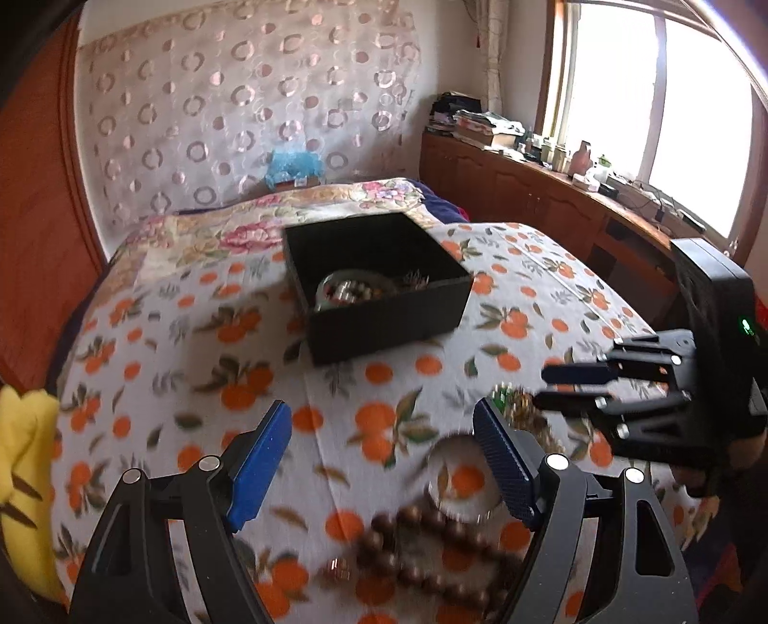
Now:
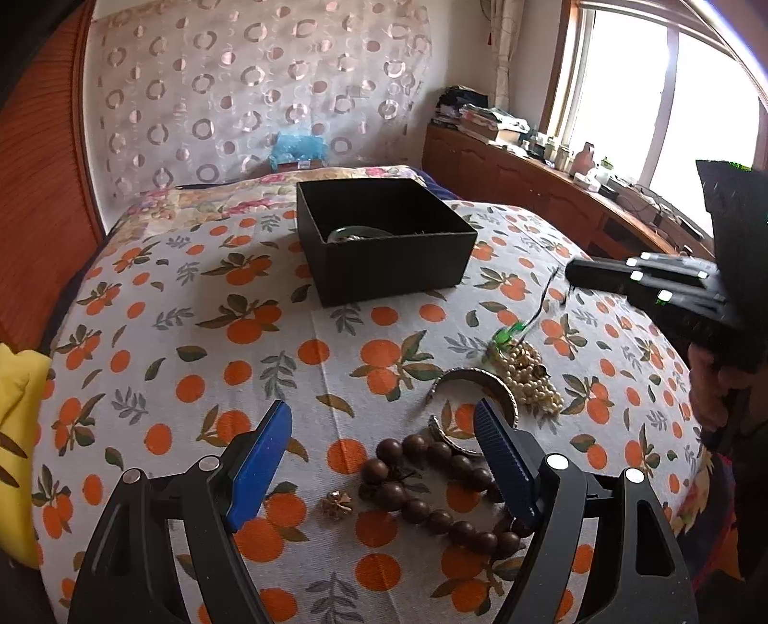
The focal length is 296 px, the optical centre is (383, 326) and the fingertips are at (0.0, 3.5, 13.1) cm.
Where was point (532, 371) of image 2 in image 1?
[533, 423]
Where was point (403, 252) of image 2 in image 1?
[395, 309]
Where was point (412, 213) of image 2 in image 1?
[405, 251]
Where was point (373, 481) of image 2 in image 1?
[370, 549]
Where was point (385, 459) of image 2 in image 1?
[380, 530]
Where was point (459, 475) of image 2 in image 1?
[453, 541]
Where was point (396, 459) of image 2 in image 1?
[391, 529]
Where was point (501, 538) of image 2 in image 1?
[494, 596]
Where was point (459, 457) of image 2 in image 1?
[453, 526]
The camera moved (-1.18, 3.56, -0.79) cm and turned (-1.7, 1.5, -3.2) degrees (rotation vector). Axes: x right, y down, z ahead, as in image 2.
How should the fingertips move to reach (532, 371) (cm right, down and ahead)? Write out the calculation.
In image 1: (533, 423)
Lens distortion: too large to triangulate
Depth ≈ 19.2 cm
Right of the camera ≈ 10.7 cm
Down from the camera ≈ 3.2 cm
From the fingertips = (right, down, depth) - fingertips = (10.7, 3.2, 19.2) - (0.0, 3.5, 13.1) = (10.7, -0.3, 6.1) cm
Would closing now pinch that exact spot? no
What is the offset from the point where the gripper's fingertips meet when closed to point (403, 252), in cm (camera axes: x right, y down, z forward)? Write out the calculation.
In image 1: (395, 309)
Lens distortion: small
With the camera's turn undone = (395, 309) rotated by (1.7, -1.5, 3.2) degrees = (388, 301)
Parallax in y = 301 - 252 = 49 px
Pixels from centre = 301 - 326 = -25 px
Depth = (focal length * move down - pixels from centre * move ahead) / parallax = (296 * 3.56 - (-25) * (-0.79)) / 49 = (1053.76 - 19.75) / 49 = 1034.01 / 49 = 21.1 cm
Right of the camera ≈ 1.5 cm
Down from the camera ≈ -5.4 cm
From the fingertips = (right, down, depth) - fingertips = (1.5, -5.4, 21.1) - (0.0, 3.5, 13.1) = (1.5, -8.9, 8.0) cm
Would closing now pinch that exact spot? no
